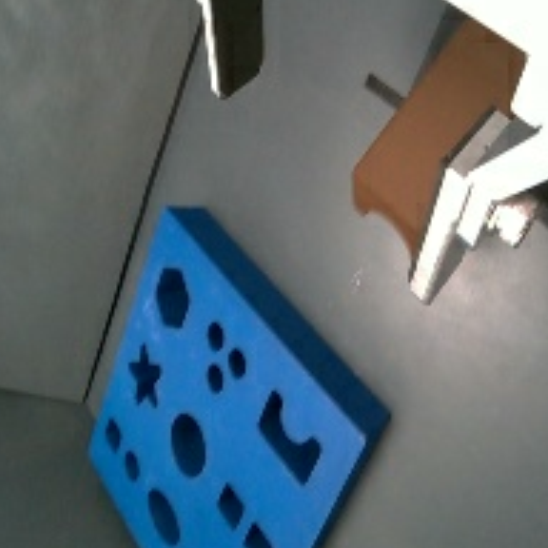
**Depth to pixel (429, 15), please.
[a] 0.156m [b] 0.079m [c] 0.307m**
[c]

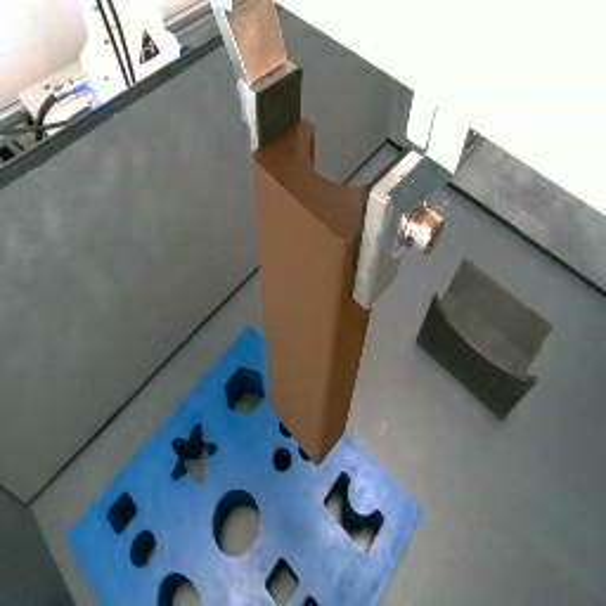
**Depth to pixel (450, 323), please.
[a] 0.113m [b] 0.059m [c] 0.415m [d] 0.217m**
[c]

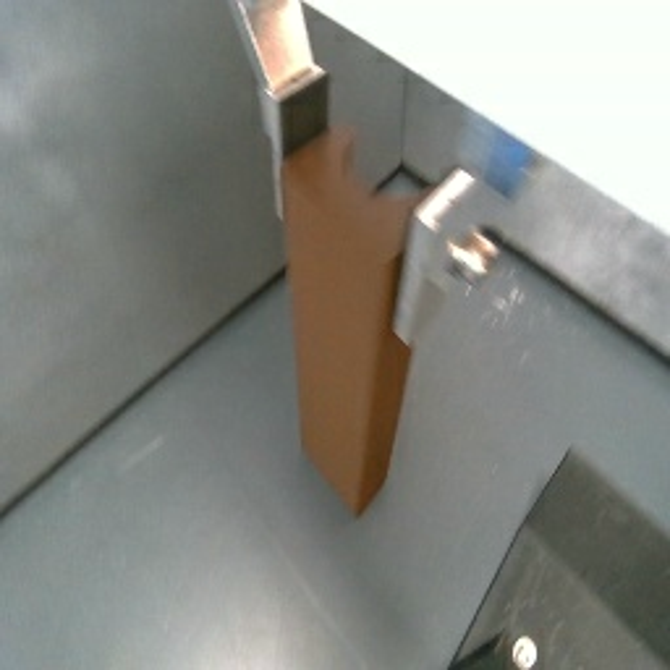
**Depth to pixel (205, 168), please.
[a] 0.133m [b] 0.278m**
[b]

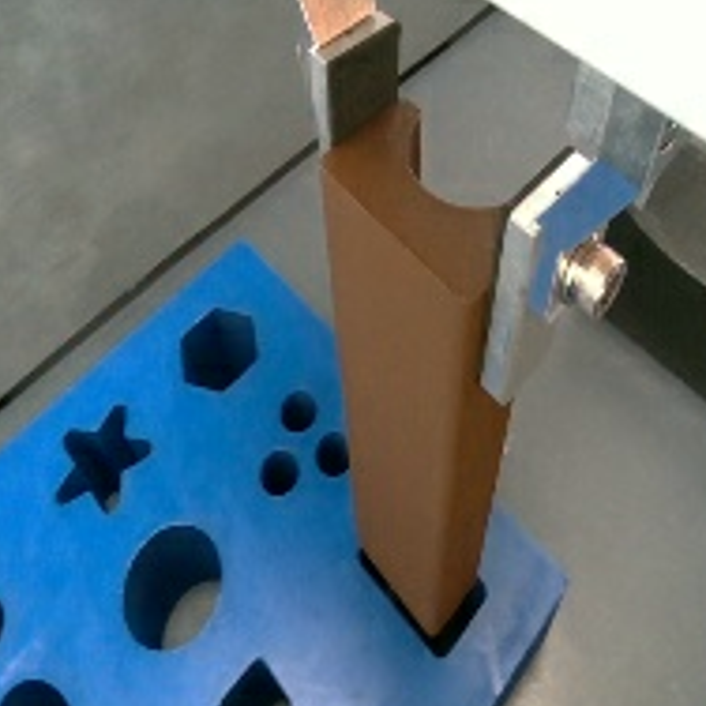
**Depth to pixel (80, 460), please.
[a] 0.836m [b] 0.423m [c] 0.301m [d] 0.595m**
[c]

